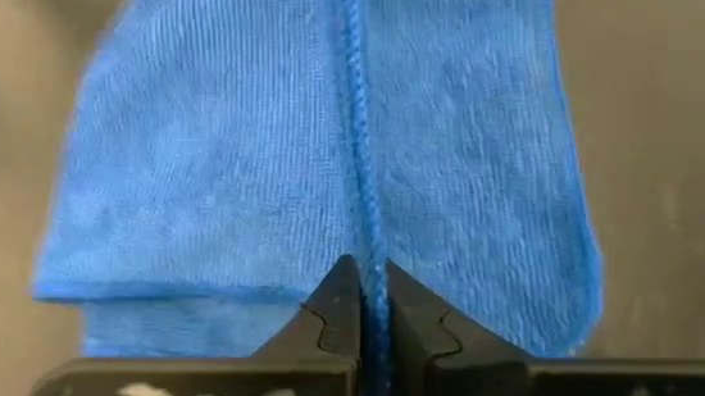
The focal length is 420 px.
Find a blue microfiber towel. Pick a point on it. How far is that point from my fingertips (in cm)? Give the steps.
Where the fingertips would meet: pixel (361, 271), depth ~ 10.9 cm
Blue microfiber towel: pixel (286, 142), depth ~ 13.7 cm
Forward = object depth - fingertip depth = 13.7 - 10.9 = 2.8 cm
Right of the fingertips ~ -2.2 cm
Down from the fingertips ~ -3.8 cm
Straight-line distance = sqrt(forward**2 + right**2 + down**2) = sqrt(2.8**2 + (-2.2)**2 + (-3.8)**2) = 5.2 cm
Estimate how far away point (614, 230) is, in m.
0.116
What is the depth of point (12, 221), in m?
0.149
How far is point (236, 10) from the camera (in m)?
0.147
